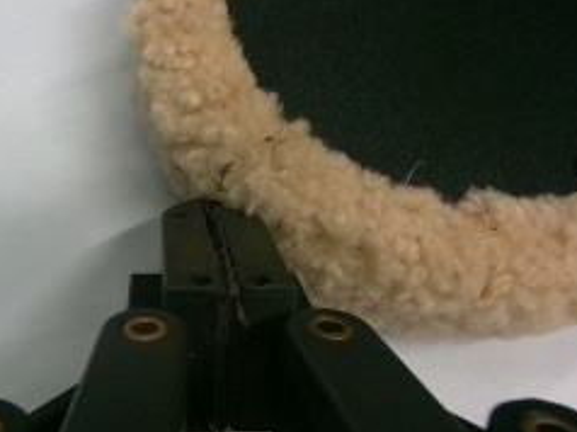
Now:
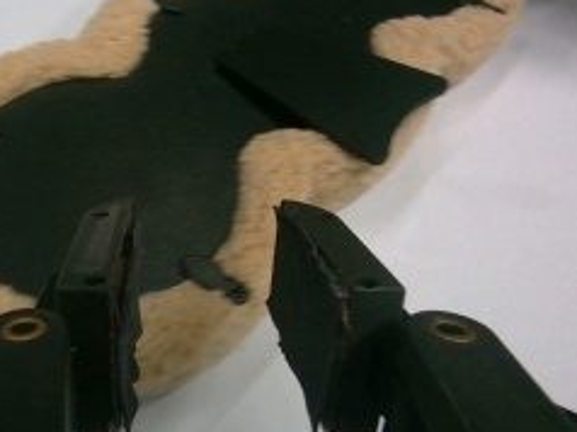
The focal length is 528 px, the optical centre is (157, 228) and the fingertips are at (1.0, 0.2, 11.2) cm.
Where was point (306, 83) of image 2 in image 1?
out of view
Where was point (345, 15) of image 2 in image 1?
out of view
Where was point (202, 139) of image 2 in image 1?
[563, 2]
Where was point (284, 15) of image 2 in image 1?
out of view
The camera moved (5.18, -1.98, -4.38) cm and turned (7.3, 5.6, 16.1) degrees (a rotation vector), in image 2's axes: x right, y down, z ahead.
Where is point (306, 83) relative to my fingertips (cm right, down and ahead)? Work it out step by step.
Same point in image 1: out of view, so can't triangulate
Depth ≈ 18.3 cm
Right of the camera = (x − centre x) × depth / focal length = (306 − 157) × 18.3 / 528 = 5.2 cm
Down from the camera = (y − centre y) × depth / focal length = (83 − 228) × 18.3 / 528 = -5.0 cm
From the fingertips = (right, down, depth) − fingertips = (5.2, -5.0, 18.3) − (1.0, 0.2, 11.2) = (4.2, -5.2, 7.1) cm
Between the fingers? no
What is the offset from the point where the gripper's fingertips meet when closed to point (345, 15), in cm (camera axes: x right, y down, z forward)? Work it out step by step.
Same point in image 1: out of view, so can't triangulate
Depth ≈ 21.3 cm
Right of the camera = (x − centre x) × depth / focal length = (345 − 157) × 21.3 / 528 = 7.6 cm
Down from the camera = (y − centre y) × depth / focal length = (15 − 228) × 21.3 / 528 = -8.6 cm
From the fingertips = (right, down, depth) − fingertips = (7.6, -8.6, 21.3) − (1.0, 0.2, 11.2) = (6.6, -8.8, 10.1) cm
Between the fingers? no
